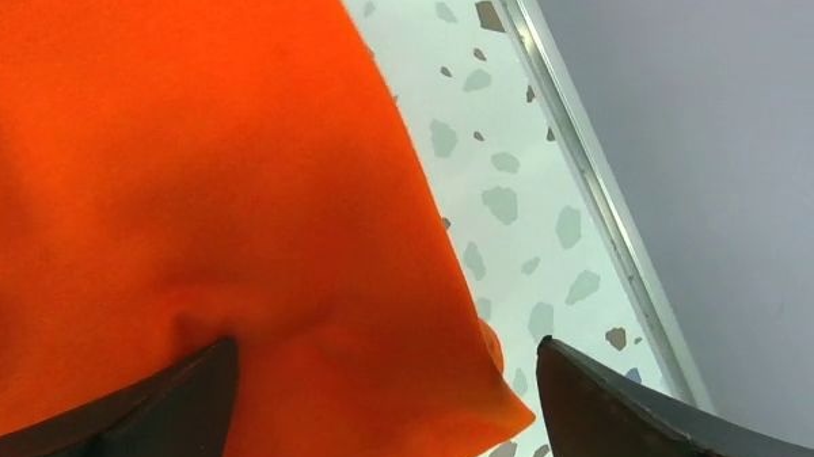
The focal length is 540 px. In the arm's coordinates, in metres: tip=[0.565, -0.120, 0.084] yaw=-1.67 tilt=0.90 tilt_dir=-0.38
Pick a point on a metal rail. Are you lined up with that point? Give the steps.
Metal rail: at (582, 159)
Spot straight below the gripper: (370, 346)
Offset right in the picture ≈ 0.124 m
Offset up in the picture ≈ 0.078 m
Picture right, in the arm's axes = (cos(yaw), sin(yaw)) = (cos(-1.67), sin(-1.67)) = (-0.099, -0.995)
Picture up, in the arm's axes = (-sin(yaw), cos(yaw)) = (0.995, -0.099)
Move = offset right · picture right + offset up · picture up = 0.124 · (-0.099, -0.995) + 0.078 · (0.995, -0.099) = (0.065, -0.131) m
Target = tip + move = (0.565, -0.120) + (0.065, -0.131) = (0.630, -0.251) m
Distance to move = √(0.065² + (-0.131)²) = 0.146 m
Lined up (within 0.02 m)? 0.146 ≥ 0.02, so no
